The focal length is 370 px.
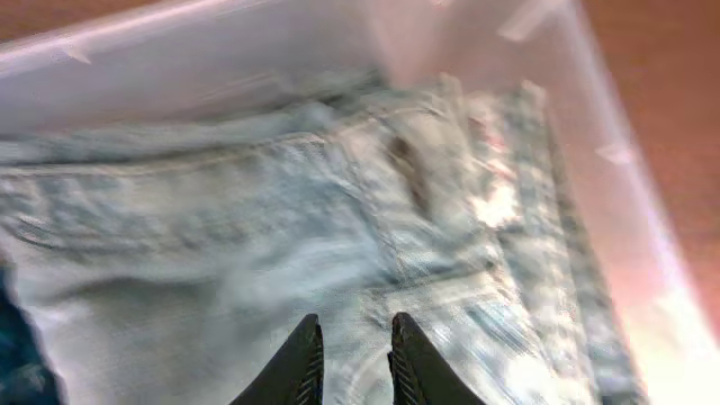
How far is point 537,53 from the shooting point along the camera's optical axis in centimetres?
26.4

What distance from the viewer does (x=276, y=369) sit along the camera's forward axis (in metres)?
0.066

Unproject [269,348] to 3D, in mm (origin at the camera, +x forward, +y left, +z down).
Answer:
(163, 41, 65)

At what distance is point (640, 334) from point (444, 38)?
24.7 centimetres

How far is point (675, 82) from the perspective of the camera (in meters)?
0.271

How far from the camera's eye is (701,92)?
0.891 feet

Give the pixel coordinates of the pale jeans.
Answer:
[225, 248]

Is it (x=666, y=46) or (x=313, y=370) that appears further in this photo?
(x=666, y=46)

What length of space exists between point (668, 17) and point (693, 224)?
15.8 cm

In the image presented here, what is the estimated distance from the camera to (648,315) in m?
0.252

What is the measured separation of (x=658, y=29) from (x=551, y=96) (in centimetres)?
10.5

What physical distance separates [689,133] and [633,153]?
4.8 cm

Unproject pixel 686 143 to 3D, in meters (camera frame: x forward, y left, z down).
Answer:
(0.267, -0.240, -0.045)

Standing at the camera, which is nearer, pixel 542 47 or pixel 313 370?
pixel 313 370

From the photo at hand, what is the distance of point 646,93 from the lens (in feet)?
0.880

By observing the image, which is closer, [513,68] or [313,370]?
[313,370]

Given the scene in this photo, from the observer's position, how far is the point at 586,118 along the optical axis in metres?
0.262

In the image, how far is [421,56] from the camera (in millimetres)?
257
